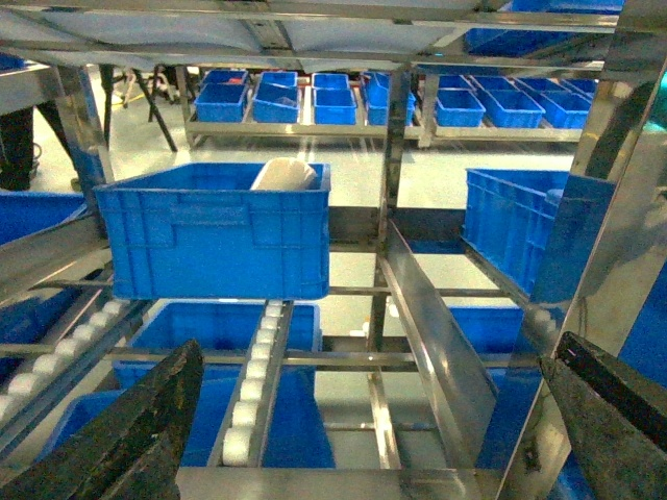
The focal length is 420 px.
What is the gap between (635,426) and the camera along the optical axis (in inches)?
3.07

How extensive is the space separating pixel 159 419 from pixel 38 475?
0.066 feet

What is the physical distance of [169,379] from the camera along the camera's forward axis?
0.082 meters

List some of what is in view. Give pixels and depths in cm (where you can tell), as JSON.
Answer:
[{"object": "steel divider", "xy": [438, 334]}, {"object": "blue crate", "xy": [215, 239], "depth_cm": 58.8}]

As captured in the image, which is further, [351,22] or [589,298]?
[351,22]

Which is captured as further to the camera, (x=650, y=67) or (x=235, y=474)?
(x=235, y=474)

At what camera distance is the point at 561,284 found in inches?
8.67

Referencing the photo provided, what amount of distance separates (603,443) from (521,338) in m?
0.215

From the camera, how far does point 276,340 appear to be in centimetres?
54.4

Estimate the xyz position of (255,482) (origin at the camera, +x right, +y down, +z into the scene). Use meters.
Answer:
(-0.069, 0.177, 0.331)

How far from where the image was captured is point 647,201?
0.608 feet

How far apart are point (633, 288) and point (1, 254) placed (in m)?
0.875

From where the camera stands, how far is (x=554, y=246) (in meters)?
0.228

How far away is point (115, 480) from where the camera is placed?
66 millimetres

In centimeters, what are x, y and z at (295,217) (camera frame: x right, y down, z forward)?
(-6.6, -5.9, 58.3)

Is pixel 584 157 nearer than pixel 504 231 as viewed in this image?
Yes

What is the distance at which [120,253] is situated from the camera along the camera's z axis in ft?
1.967

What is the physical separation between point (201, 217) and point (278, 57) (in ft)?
0.890
